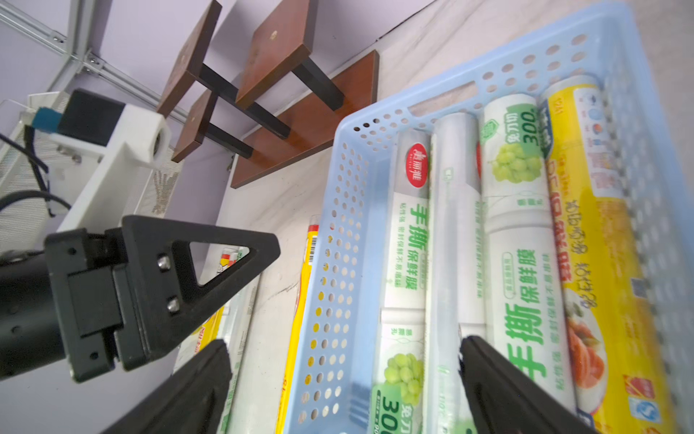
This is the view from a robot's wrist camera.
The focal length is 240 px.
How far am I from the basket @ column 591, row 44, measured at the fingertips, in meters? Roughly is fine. 0.27 m
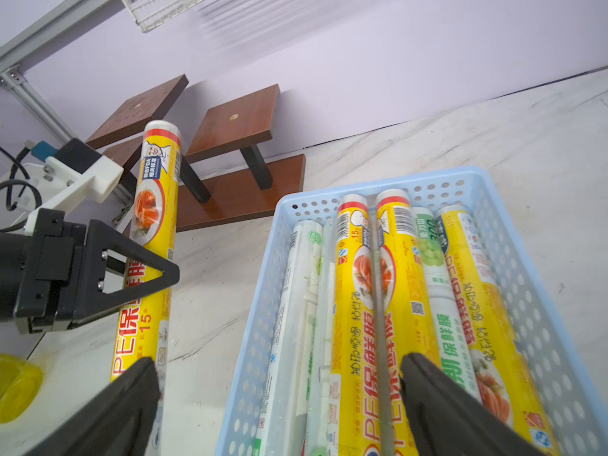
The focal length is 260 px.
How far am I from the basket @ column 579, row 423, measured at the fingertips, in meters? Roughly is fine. 0.22 m
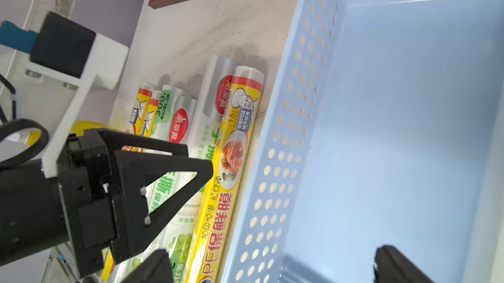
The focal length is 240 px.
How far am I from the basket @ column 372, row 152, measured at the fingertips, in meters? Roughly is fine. 0.17 m
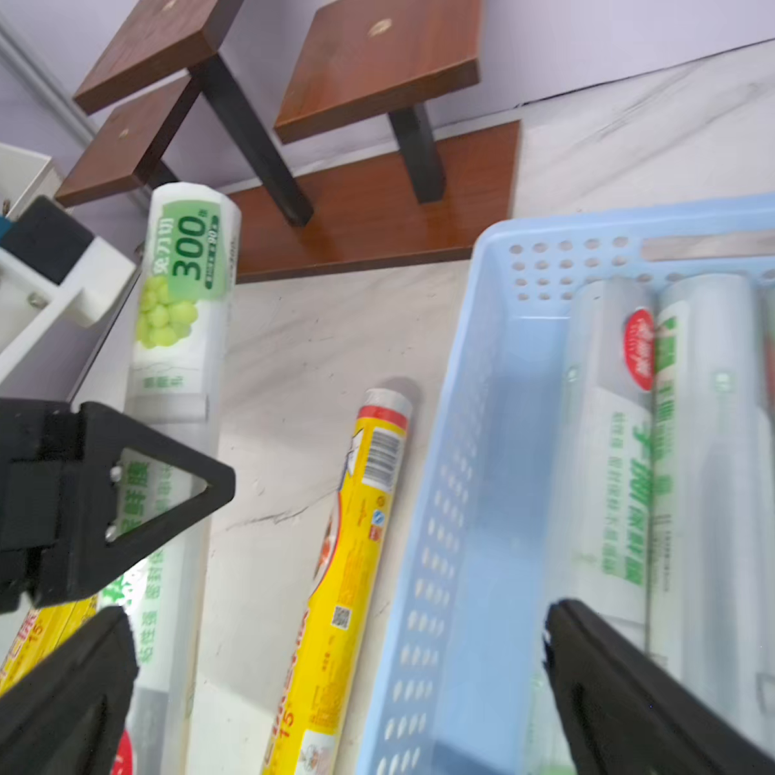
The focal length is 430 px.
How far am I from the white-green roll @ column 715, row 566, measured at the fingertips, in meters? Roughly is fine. 0.20 m
